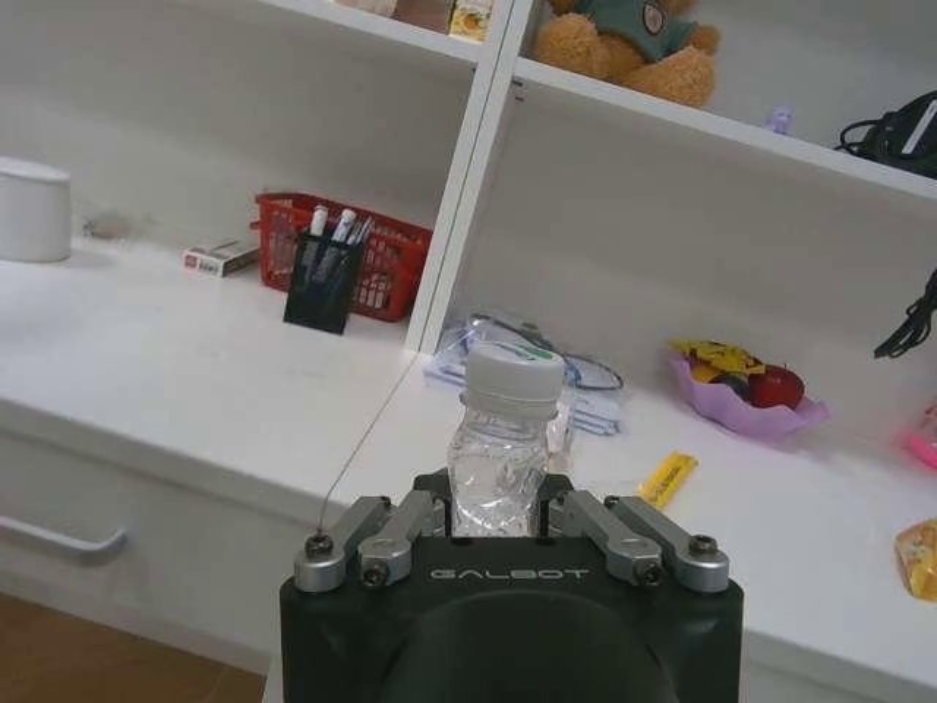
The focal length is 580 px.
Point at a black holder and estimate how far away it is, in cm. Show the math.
Position in the image: (327, 264)
Endpoints: (313, 327), (332, 242)
Size in pixels = sqrt((332 - 313)^2 + (327 - 242)^2) = 87 px
True size ≈ 10.1 cm
Depth = focal length * true size / size in pixels = 580 * 10.1 / 87 = 67.3 cm
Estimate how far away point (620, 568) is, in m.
0.125
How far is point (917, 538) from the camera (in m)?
0.540
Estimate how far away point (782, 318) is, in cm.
87.6
